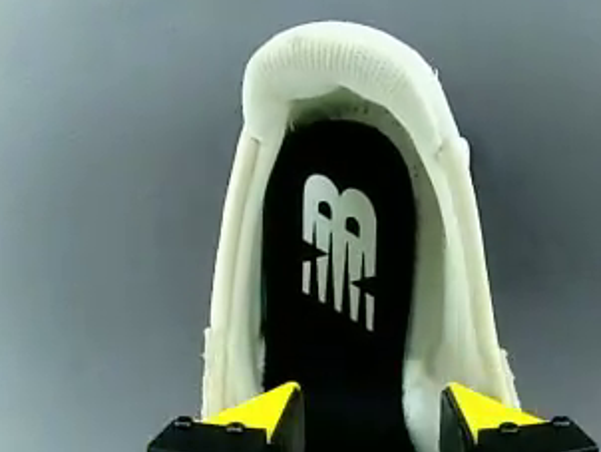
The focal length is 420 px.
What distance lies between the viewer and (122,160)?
22.9cm

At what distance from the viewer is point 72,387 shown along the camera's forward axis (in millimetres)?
238

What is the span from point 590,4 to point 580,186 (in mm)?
110

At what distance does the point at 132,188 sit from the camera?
0.227 meters

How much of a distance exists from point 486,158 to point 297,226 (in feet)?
0.321

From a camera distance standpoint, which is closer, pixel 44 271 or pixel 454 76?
pixel 454 76

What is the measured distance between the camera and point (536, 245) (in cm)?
17.8

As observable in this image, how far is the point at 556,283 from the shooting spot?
0.175 metres

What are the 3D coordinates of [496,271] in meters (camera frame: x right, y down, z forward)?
(0.092, 0.022, 0.182)

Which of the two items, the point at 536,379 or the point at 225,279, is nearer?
the point at 225,279

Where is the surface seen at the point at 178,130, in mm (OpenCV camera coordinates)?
(-68, -52, 221)

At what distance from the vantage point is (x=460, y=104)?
0.616 ft

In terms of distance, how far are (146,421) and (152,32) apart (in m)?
0.232

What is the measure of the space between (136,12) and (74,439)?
0.286m

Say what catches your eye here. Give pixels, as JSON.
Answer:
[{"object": "shoe", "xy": [448, 257]}]

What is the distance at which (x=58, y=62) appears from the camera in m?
0.247

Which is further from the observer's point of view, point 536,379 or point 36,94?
point 36,94

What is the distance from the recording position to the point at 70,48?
0.803ft
